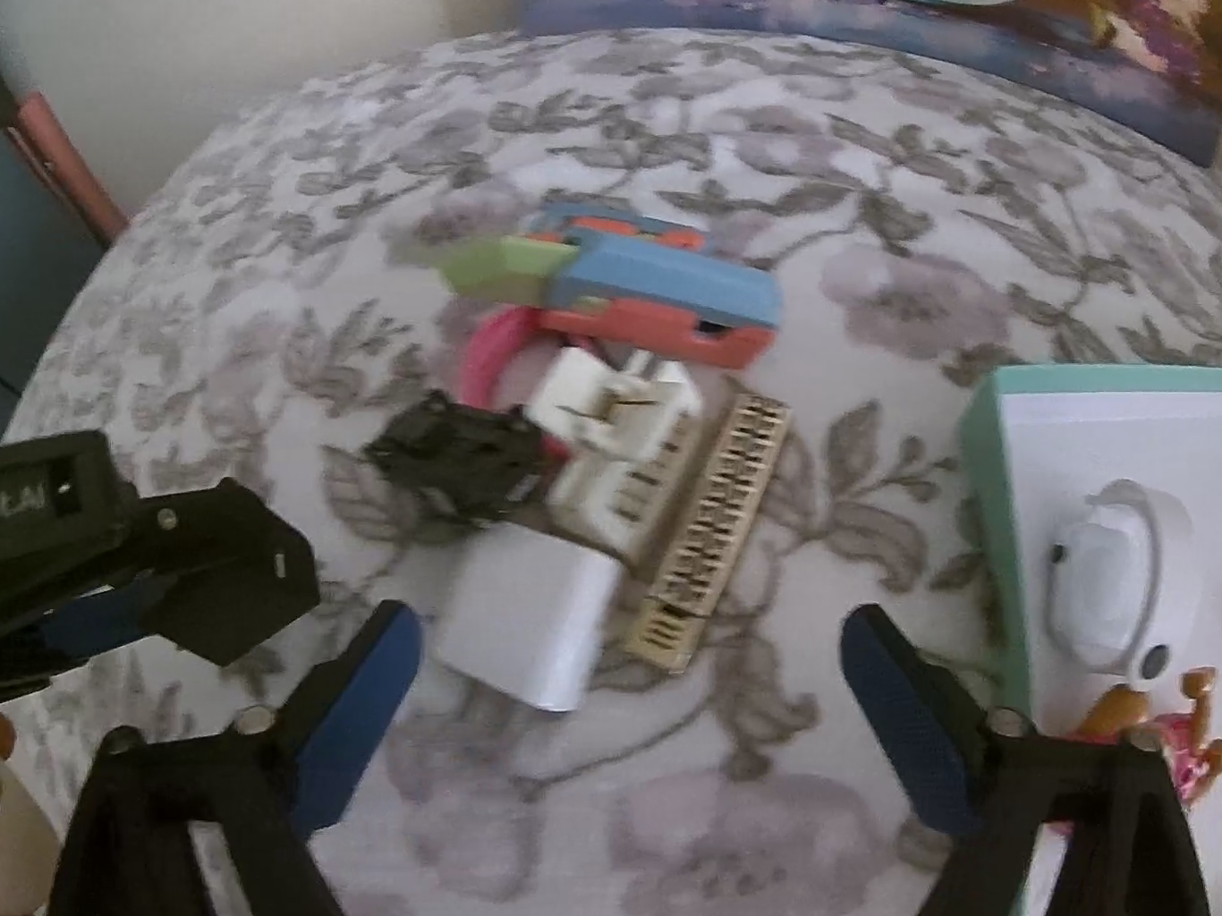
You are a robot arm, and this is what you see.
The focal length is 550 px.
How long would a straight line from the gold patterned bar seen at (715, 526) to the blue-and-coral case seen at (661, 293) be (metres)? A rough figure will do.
~0.06 m.

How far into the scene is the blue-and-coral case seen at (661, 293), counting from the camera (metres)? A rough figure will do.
~0.15 m.

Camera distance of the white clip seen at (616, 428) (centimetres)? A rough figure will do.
~13 cm.

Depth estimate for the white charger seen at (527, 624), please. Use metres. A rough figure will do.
~0.13 m.

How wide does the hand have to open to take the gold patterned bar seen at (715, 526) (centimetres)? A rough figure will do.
~2 cm.

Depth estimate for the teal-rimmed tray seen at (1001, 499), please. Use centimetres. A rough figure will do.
~12 cm.

